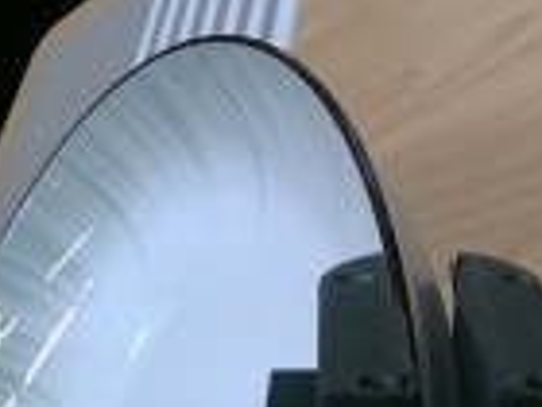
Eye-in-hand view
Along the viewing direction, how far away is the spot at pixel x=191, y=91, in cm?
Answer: 18.4 centimeters.
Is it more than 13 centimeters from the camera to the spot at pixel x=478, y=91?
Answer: Yes.
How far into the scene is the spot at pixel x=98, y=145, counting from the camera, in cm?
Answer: 20.2 centimeters.
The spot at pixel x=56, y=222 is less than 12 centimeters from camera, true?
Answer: No.
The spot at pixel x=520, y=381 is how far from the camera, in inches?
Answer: 3.0 inches.
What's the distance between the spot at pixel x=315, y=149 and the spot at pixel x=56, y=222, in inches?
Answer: 3.2 inches.
